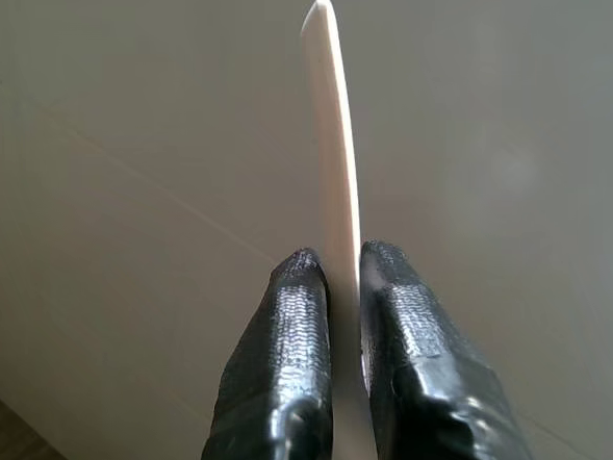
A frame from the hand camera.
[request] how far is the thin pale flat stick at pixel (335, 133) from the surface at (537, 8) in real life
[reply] 12.3 centimetres.
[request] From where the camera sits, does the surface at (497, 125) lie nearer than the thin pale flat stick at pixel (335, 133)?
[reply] No.
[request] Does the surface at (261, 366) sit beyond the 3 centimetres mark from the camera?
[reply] Yes.
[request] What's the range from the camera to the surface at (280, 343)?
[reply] 6.3 centimetres.
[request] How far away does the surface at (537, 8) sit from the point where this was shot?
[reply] 15.7 centimetres.
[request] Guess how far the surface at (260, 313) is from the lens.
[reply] 7.2 centimetres.
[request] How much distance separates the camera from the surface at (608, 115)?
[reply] 16.2 centimetres.
